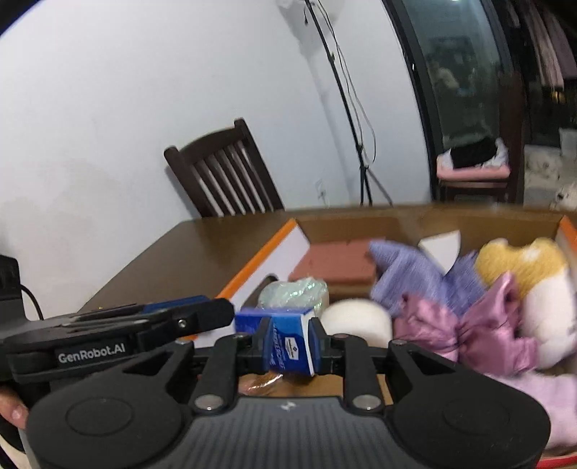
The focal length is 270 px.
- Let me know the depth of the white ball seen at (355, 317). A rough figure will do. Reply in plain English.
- Seen from the camera, the white ball seen at (355, 317) lies at a depth of 19cm.
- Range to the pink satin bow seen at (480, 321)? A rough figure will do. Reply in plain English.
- The range from the camera to the pink satin bow seen at (480, 321) is 14cm.
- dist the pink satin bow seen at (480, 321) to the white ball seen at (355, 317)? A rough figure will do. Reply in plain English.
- The distance of the pink satin bow seen at (480, 321) from the white ball seen at (355, 317) is about 9cm.
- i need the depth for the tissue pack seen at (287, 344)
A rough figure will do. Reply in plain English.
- The camera is separated from the tissue pack seen at (287, 344) by 20cm.
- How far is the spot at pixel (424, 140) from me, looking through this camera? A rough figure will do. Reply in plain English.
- The scene depth at the spot at pixel (424, 140) is 135cm.
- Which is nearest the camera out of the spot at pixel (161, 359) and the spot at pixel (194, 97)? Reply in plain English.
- Comparing the spot at pixel (161, 359) and the spot at pixel (194, 97), the smaller distance from the camera belongs to the spot at pixel (161, 359).
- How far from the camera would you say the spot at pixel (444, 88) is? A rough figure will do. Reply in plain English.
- From where the picture was taken, the spot at pixel (444, 88) is about 115cm away.
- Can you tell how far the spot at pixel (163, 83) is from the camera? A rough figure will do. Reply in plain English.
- The camera sees the spot at pixel (163, 83) at a depth of 67cm.
